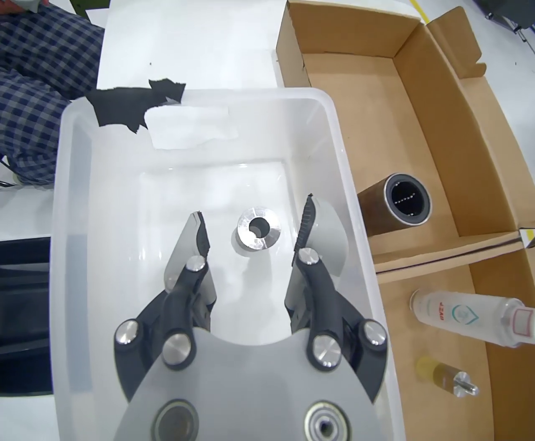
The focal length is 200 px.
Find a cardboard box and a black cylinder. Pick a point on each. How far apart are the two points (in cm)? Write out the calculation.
Cardboard box: at (419, 109), depth ≈ 28.4 cm
Black cylinder: at (406, 204), depth ≈ 19.1 cm
Gap in the image plane ≈ 17.8 cm
Depth gap = 28.4 - 19.1 = 9.3 cm
Total distance = sqrt(gap in the image plane^2 + depth gap^2) = sqrt(17.8^2 + 9.3^2) = 20.1 cm
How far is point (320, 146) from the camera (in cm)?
16.7
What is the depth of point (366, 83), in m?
0.290
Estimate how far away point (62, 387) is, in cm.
9.3
